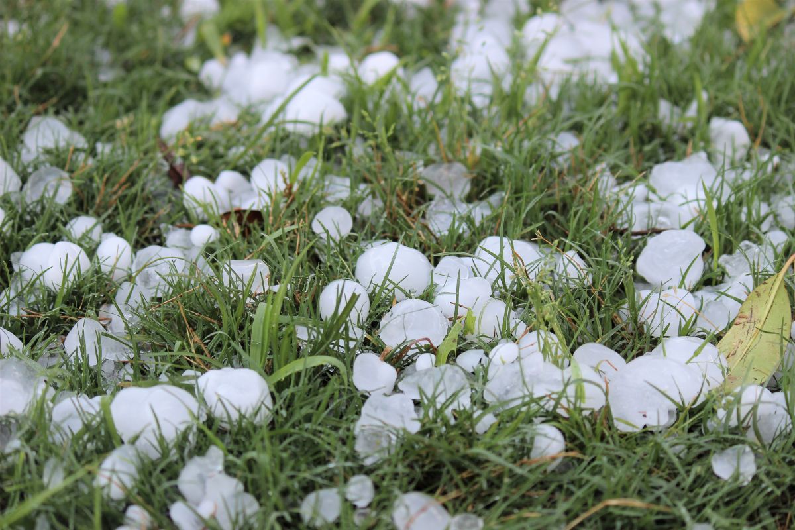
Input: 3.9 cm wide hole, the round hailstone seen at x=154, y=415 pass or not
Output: yes
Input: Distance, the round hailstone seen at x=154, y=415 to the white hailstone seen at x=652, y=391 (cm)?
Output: 13.4
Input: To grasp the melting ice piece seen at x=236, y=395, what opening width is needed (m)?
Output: 0.021
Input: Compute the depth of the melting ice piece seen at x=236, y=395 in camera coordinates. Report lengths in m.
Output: 0.321
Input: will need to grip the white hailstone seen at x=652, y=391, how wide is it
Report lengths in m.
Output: 0.026
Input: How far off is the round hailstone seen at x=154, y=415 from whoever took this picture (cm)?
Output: 31.5
